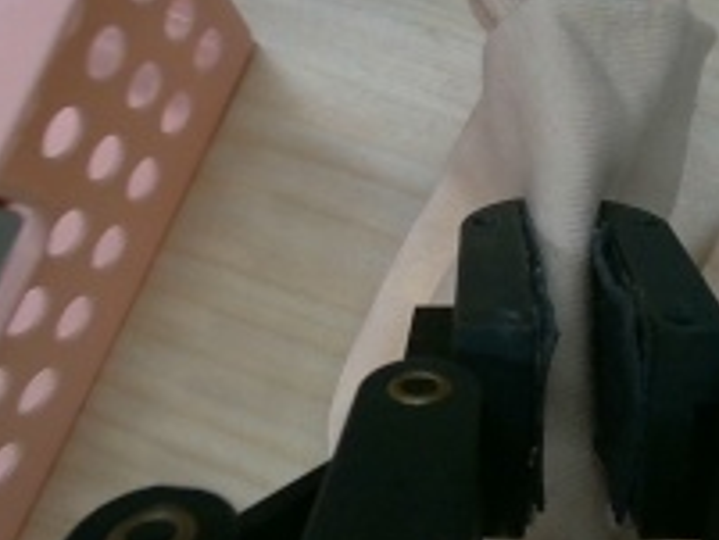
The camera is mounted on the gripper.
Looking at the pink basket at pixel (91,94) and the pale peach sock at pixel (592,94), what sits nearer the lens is the pale peach sock.
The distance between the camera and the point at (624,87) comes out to 10 cm.
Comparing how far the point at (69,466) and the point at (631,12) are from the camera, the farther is the point at (69,466).
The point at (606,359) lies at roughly 9 cm from the camera.
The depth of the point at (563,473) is 9 cm.
